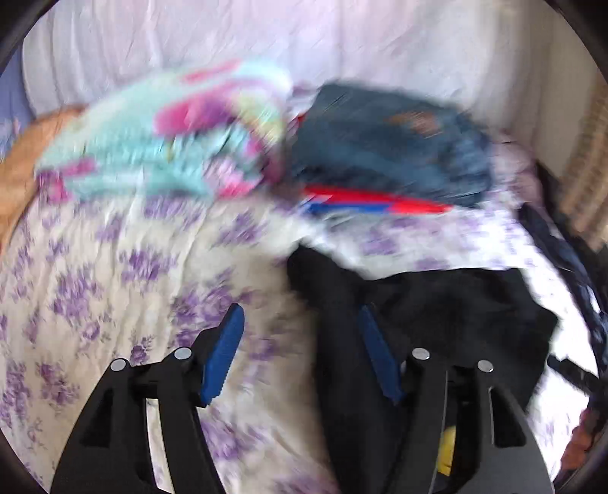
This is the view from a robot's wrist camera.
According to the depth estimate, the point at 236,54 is 43.4 cm from the camera.
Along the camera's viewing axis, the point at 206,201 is 24.5 cm out.
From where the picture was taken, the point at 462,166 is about 19.3 cm away.
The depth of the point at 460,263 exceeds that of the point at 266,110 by 4.3 cm.
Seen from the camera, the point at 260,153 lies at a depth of 24.3 cm.
